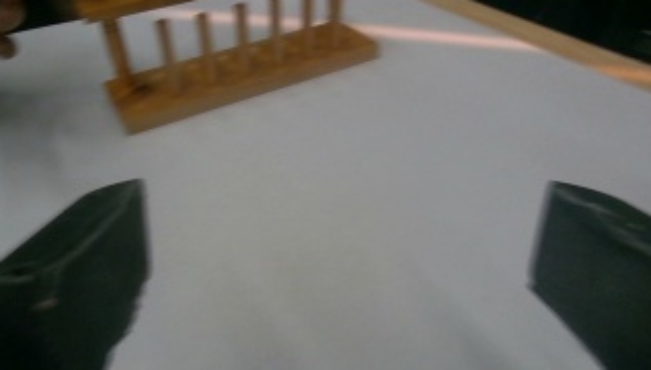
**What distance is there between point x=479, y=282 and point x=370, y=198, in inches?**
3.2 inches

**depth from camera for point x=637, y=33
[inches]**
72.5 inches

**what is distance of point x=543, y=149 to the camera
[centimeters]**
32.3 centimeters

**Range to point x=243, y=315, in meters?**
0.216 meters

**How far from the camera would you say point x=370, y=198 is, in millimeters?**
281 millimeters

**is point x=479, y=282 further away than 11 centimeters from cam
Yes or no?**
yes

